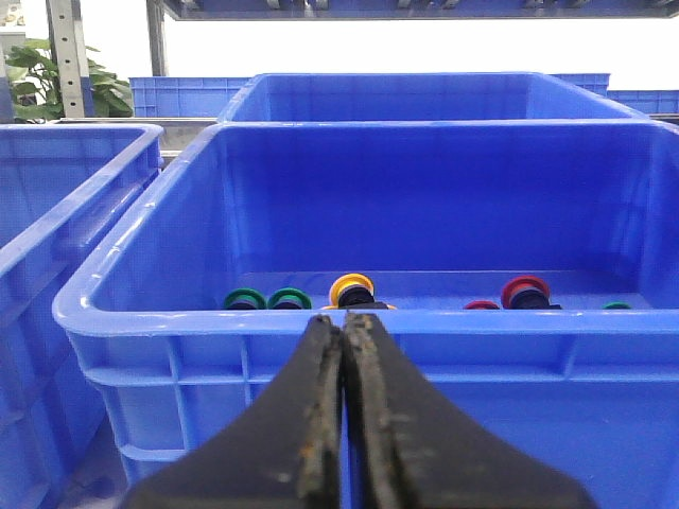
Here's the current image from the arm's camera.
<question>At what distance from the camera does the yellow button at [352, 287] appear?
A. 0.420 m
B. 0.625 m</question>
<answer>A</answer>
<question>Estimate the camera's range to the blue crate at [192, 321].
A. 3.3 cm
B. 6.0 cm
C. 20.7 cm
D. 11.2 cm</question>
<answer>C</answer>
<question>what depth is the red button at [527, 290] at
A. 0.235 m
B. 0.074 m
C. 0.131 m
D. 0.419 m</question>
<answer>D</answer>
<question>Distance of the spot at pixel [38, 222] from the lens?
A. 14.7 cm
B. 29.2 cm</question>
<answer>B</answer>
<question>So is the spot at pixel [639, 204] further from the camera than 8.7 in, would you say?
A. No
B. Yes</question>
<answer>B</answer>
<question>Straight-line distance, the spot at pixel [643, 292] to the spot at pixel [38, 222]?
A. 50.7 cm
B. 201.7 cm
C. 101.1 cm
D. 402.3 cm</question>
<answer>A</answer>
